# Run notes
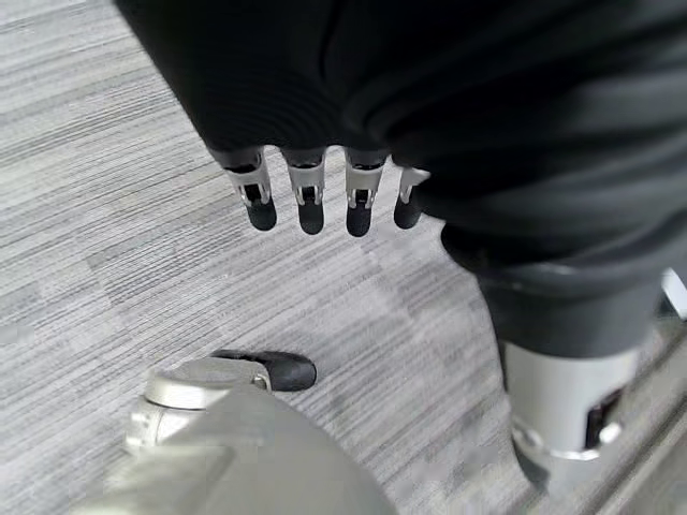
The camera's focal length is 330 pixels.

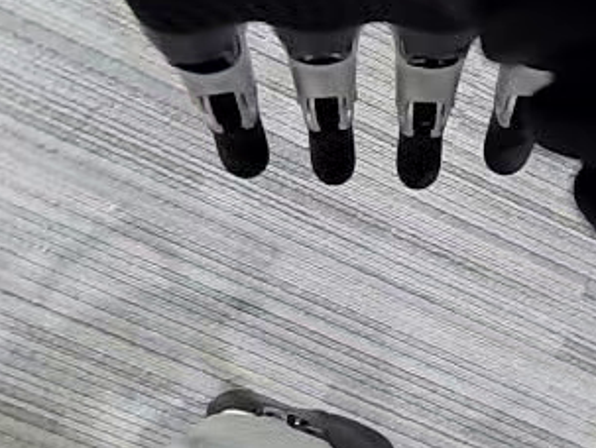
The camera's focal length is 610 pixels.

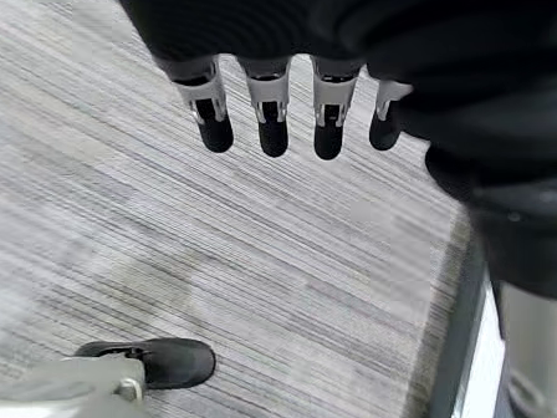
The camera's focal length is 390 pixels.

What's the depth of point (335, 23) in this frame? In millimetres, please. 63 millimeters.
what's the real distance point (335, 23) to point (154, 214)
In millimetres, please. 610 millimeters.
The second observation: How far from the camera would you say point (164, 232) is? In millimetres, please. 623 millimeters.
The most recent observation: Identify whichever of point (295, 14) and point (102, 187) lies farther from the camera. Point (102, 187).
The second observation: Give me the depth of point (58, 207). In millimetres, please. 625 millimeters.
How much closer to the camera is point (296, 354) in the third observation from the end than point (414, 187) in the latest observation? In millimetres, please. 152 millimeters.
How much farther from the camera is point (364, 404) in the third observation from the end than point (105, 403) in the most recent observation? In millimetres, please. 352 millimeters.
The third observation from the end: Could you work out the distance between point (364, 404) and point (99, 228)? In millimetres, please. 567 millimeters.
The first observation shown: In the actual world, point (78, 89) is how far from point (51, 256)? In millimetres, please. 333 millimeters.
